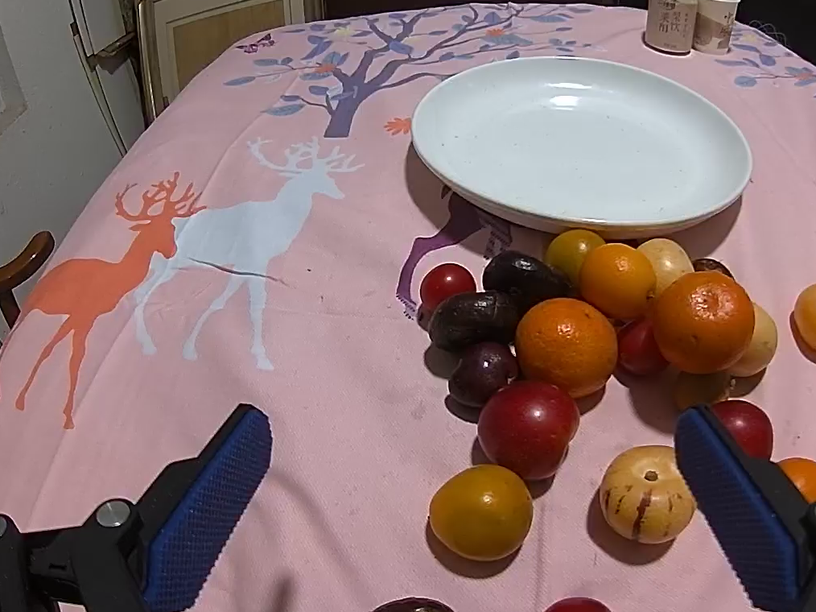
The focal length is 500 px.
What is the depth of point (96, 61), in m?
1.087
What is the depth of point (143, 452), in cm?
19.4
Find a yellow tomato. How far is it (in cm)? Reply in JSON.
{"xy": [480, 511], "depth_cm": 15.7}
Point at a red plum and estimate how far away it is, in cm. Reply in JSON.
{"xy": [526, 430], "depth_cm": 17.9}
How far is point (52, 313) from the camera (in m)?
0.251
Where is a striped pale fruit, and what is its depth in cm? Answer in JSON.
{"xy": [646, 494], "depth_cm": 15.8}
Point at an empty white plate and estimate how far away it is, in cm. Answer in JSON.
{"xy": [579, 143], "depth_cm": 37.7}
